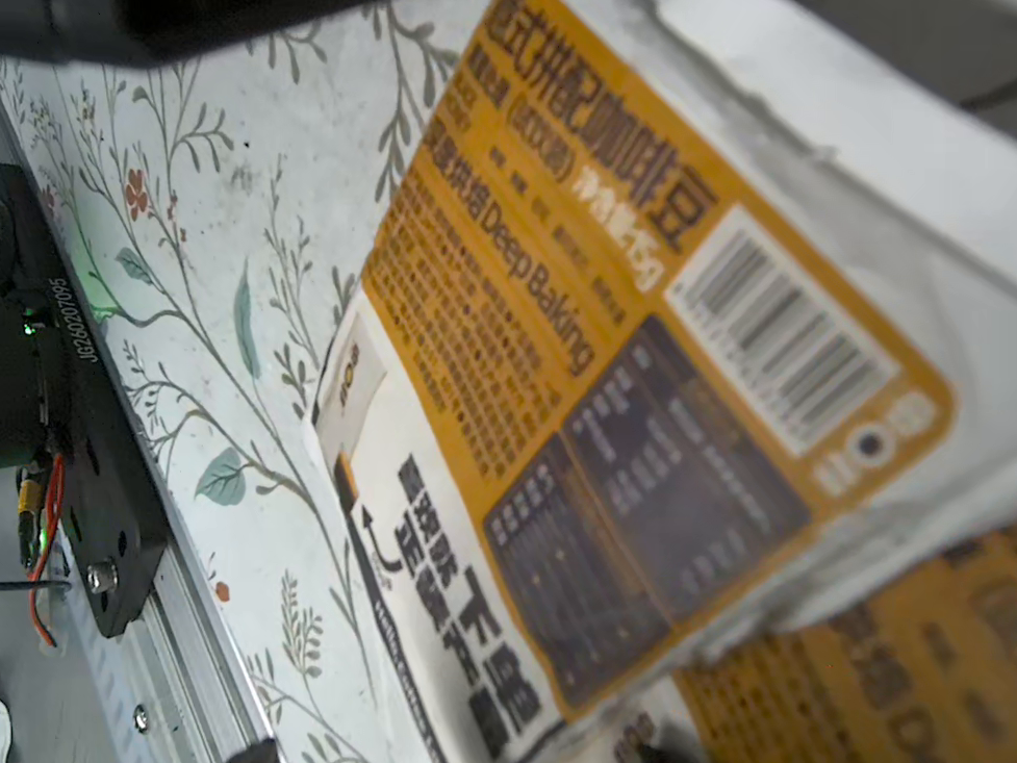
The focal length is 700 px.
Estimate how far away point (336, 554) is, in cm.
16.2
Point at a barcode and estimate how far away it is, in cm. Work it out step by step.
Pixel: (794, 352)
Opposite edges: (695, 254), (849, 415)
Apparent size = √((849 - 695)² + (415 - 254)²) = 223 px
Actual size ≈ 2.3 cm
Depth = focal length · actual size / apparent size = 700 · 2.3 / 223 = 7.2 cm
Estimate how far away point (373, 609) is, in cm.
14.9
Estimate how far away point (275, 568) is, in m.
0.183
